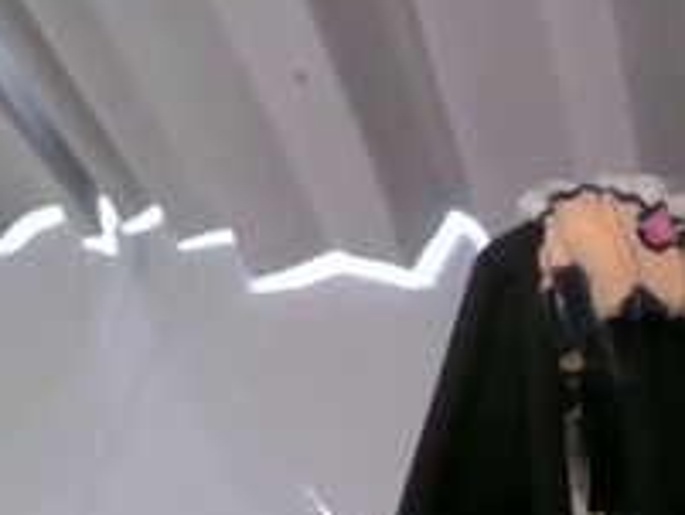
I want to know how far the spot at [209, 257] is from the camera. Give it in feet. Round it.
About 6 feet.
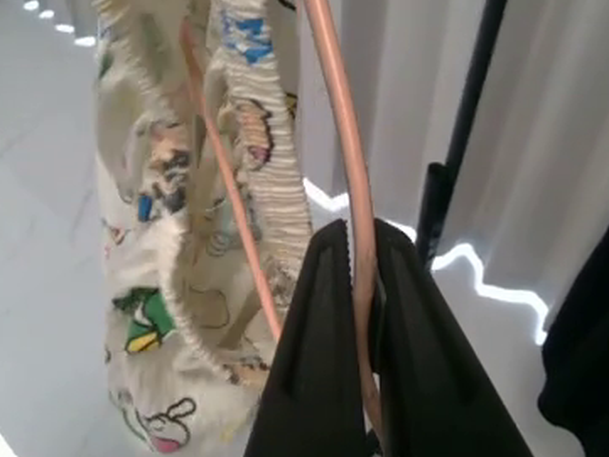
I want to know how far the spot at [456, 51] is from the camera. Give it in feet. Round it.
About 4 feet.
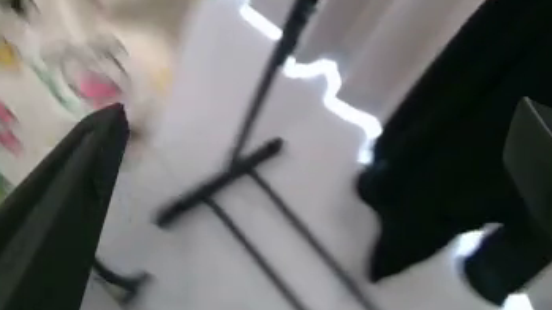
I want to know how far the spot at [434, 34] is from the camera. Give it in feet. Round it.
About 4 feet.
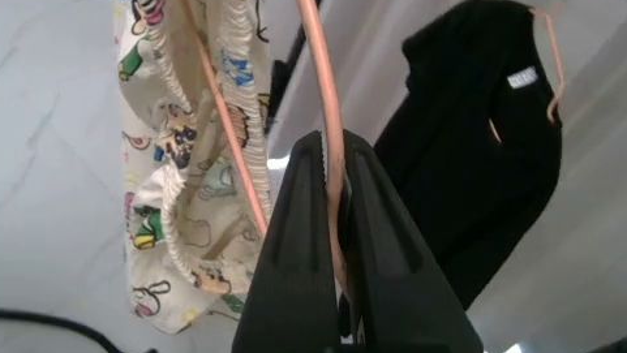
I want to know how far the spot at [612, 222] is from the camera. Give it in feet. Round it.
About 3 feet.
